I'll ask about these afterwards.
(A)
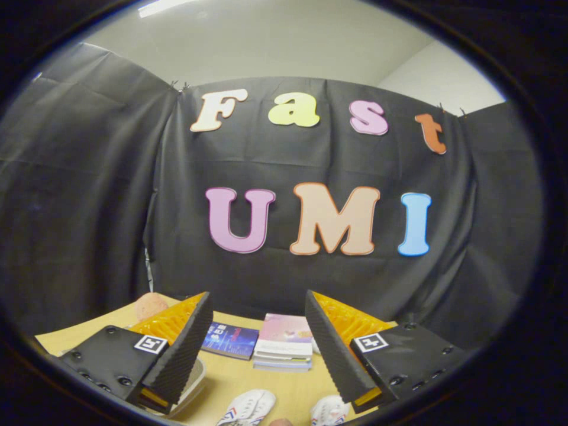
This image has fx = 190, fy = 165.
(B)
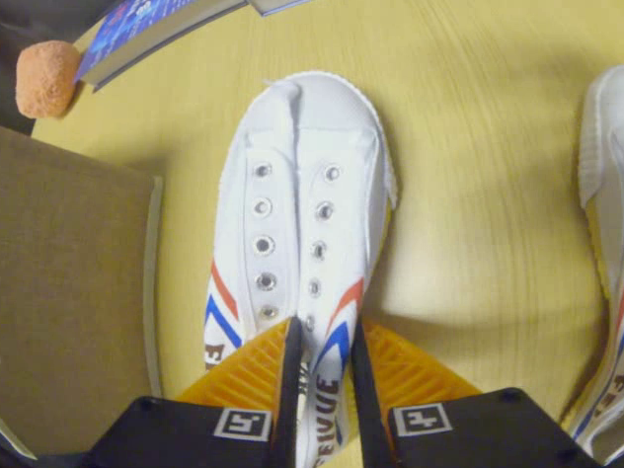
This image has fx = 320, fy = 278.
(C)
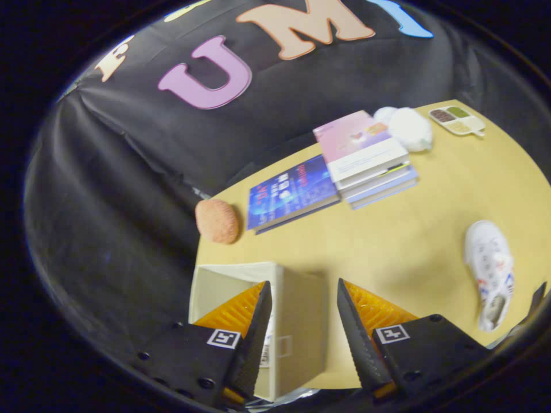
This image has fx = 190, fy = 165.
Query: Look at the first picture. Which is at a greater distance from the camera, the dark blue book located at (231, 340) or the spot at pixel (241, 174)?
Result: The spot at pixel (241, 174)
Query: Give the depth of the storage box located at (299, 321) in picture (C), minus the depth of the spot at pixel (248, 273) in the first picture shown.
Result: -0.573 meters
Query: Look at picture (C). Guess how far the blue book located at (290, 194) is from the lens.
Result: Roughly 0.486 meters
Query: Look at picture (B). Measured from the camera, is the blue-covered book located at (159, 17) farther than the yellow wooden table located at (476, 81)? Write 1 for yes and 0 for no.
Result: 1
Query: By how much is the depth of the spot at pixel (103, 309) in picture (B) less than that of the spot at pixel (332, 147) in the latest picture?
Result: 0.221 meters
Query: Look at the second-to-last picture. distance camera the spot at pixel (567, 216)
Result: Roughly 0.131 meters
